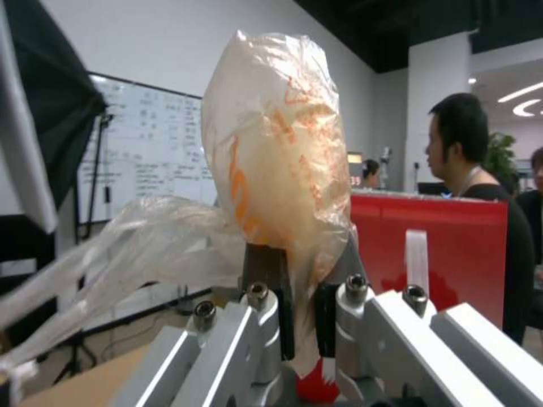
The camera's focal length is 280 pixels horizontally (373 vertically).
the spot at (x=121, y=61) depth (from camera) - 2.26 m
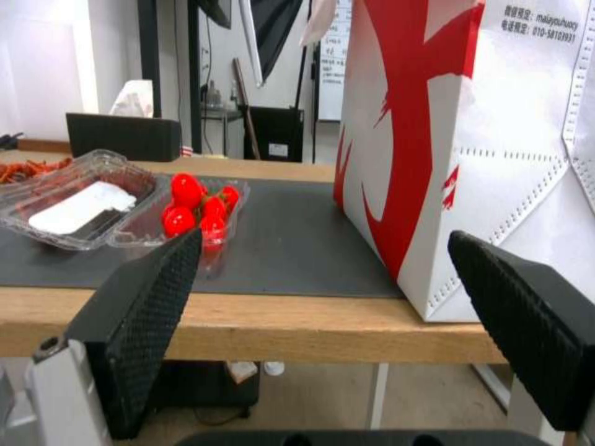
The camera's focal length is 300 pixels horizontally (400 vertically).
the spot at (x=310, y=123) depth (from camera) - 2.76 m
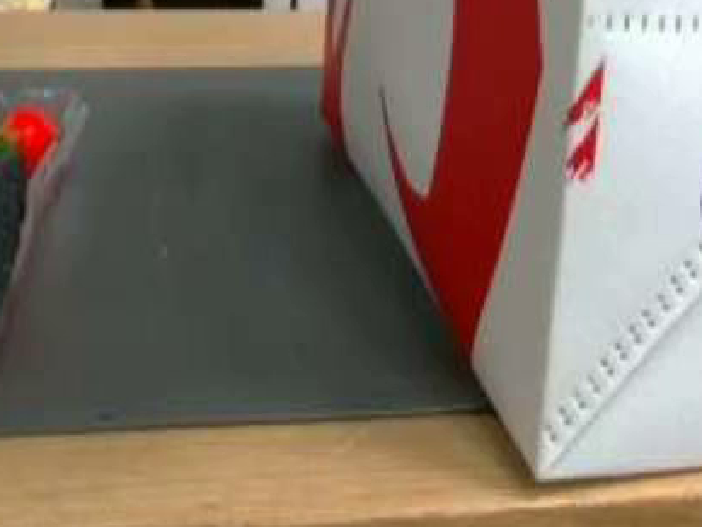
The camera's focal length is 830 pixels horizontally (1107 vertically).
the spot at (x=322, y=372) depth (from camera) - 0.26 m
